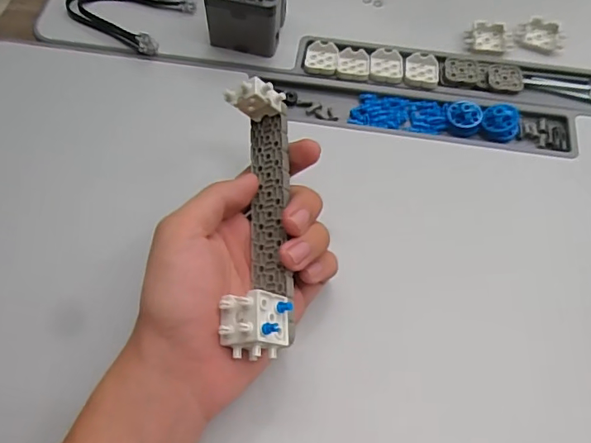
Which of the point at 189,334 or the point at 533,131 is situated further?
the point at 533,131

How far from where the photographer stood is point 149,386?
0.24 m

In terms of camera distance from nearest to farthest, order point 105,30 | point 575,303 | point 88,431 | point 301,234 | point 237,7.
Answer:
point 88,431 < point 301,234 < point 575,303 < point 237,7 < point 105,30

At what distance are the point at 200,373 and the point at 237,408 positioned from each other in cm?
4.8

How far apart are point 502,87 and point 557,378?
0.21 m

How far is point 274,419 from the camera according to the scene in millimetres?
289

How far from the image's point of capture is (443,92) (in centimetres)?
40.0

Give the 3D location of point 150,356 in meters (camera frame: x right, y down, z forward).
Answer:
(-0.069, 0.064, 0.241)

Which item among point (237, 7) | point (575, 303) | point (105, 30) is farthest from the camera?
point (105, 30)

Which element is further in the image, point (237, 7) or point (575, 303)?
point (237, 7)

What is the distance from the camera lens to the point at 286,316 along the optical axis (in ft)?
0.88

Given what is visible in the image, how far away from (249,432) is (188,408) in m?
0.05

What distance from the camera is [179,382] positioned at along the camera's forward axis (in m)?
0.24

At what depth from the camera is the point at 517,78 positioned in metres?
0.41

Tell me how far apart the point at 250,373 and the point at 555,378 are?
0.19 metres

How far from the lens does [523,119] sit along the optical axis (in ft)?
1.29

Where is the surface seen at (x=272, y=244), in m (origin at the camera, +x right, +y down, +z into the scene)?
(-0.013, 0.013, 0.289)

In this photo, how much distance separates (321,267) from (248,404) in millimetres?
86

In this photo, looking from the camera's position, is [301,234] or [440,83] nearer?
[301,234]

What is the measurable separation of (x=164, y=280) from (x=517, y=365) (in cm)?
22.8

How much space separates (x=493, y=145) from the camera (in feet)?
1.25

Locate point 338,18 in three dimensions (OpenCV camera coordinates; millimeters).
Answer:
(36, -171, 436)

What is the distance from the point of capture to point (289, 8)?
436 mm
